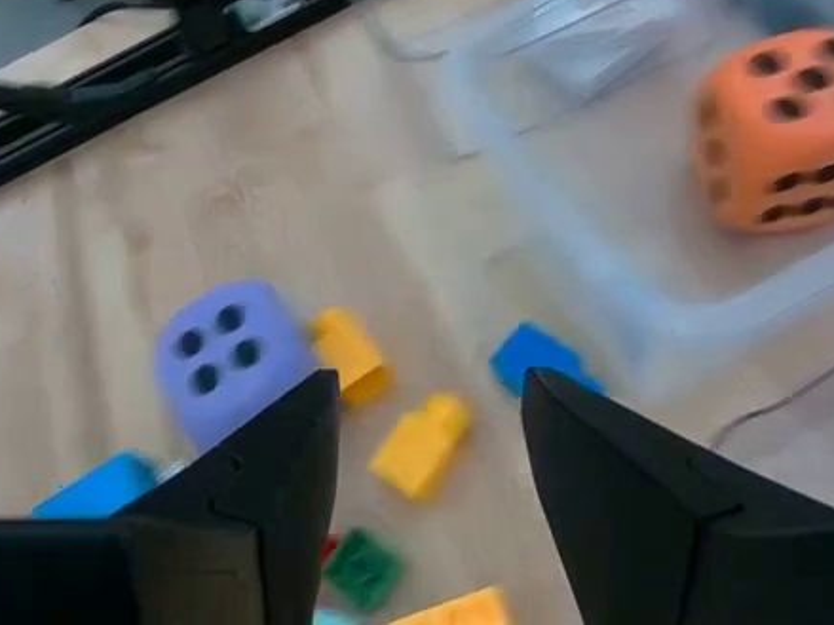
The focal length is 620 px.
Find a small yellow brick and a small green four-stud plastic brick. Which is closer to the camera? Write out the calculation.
Small yellow brick: pixel (348, 350), depth ≈ 36.0 cm
Small green four-stud plastic brick: pixel (363, 567), depth ≈ 31.9 cm
Comparison: 31.9 < 36.0
Answer: small green four-stud plastic brick
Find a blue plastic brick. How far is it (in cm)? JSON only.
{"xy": [532, 350], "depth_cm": 33.6}
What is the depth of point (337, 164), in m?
0.481
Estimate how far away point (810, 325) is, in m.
0.332
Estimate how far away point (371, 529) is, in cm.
34.3
